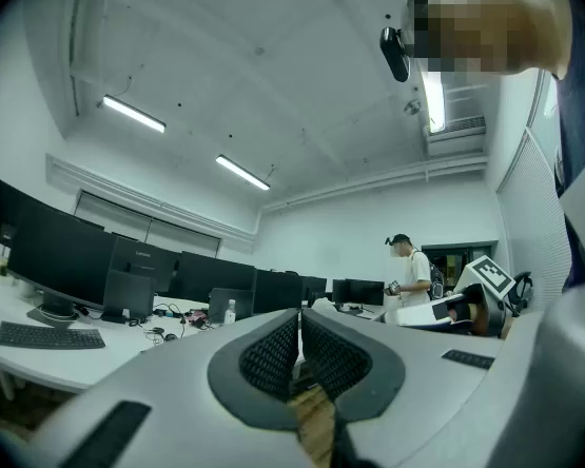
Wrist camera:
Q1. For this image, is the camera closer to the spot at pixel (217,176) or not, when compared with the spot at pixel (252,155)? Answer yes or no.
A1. No

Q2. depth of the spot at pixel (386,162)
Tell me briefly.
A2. That's 270 cm.

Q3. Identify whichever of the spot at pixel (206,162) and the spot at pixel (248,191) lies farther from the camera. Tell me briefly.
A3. The spot at pixel (248,191), I'd say.

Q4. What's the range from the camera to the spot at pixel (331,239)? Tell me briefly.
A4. Maybe 307 cm.

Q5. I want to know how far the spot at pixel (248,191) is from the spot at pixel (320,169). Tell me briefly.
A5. I get 209 cm.

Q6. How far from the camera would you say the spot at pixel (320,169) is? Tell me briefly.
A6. It's roughly 324 cm from the lens.

